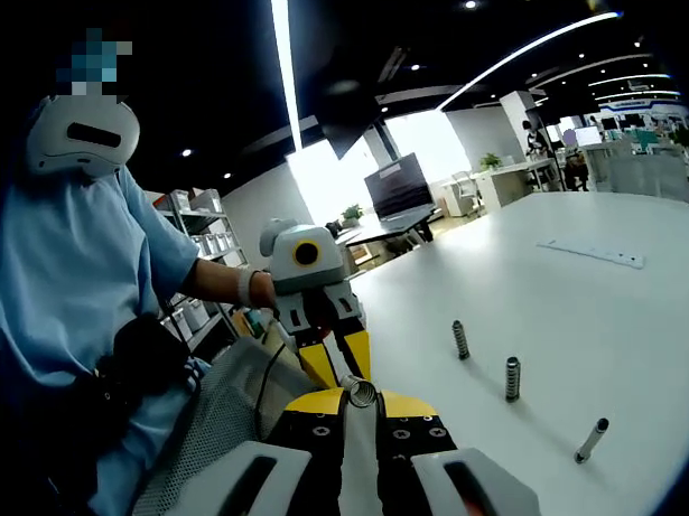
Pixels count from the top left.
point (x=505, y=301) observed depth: 0.33 m
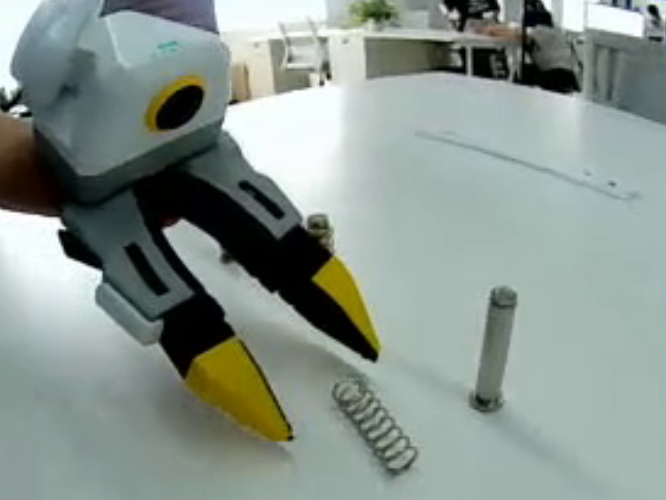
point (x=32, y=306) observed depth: 0.34 m
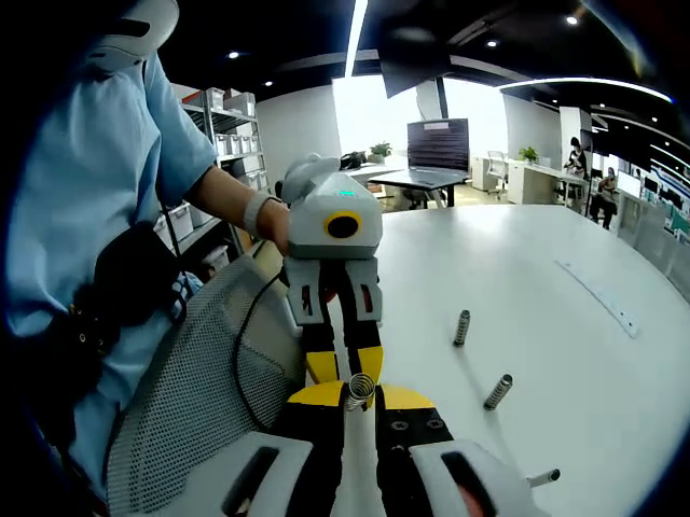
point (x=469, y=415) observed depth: 0.19 m
